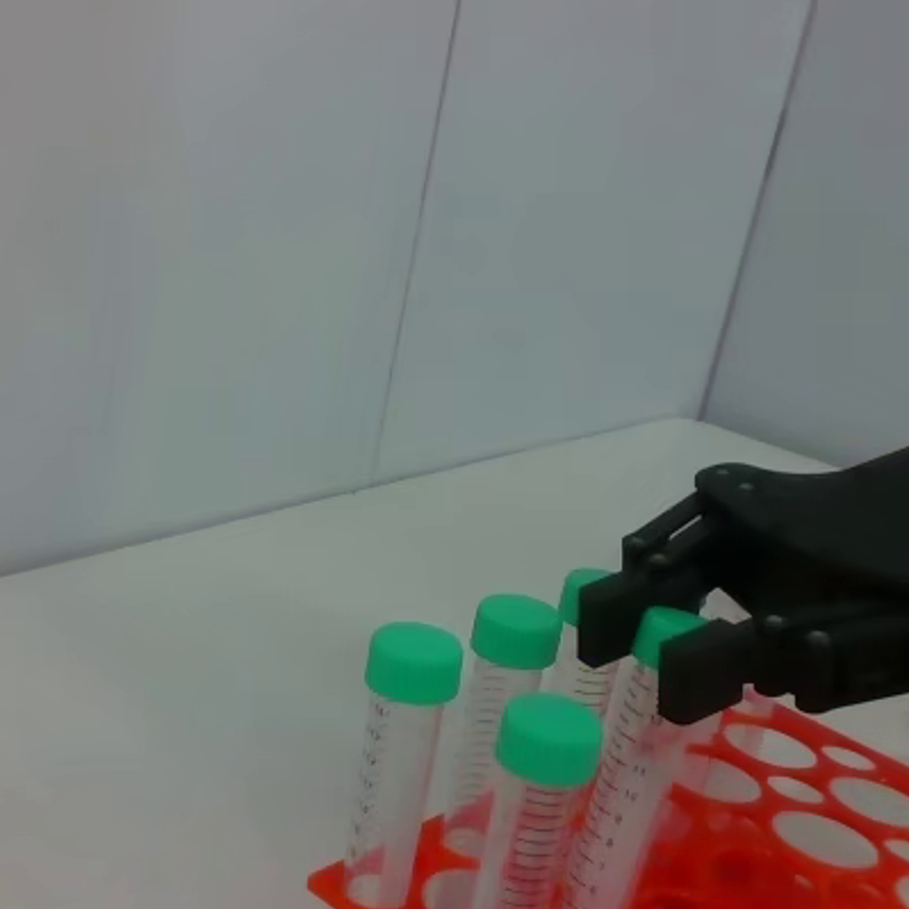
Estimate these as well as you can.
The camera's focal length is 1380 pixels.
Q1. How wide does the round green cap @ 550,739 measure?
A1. Probably around 2.0 centimeters.

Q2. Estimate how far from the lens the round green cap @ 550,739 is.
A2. Approximately 27.6 centimeters.

